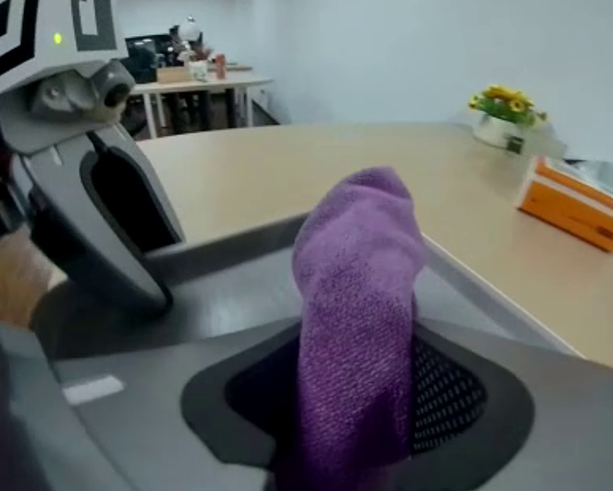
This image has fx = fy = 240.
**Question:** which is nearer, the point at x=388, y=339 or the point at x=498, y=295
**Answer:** The point at x=388, y=339.

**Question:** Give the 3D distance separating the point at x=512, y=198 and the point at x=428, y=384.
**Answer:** It's about 34.5 centimeters.

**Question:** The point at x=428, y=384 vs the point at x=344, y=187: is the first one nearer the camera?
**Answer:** yes

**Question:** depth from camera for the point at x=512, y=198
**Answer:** Depth: 26.7 centimeters.

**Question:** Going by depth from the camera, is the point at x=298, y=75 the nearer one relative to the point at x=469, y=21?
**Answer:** no

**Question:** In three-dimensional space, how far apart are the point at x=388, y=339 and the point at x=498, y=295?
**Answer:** Best guess: 9.9 centimeters.

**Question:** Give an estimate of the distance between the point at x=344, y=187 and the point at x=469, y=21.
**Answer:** The distance is about 96.3 centimeters.

